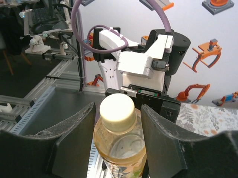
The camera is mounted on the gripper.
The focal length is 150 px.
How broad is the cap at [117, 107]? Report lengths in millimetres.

about 31 mm

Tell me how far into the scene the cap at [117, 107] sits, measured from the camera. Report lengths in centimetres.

about 12.3 cm

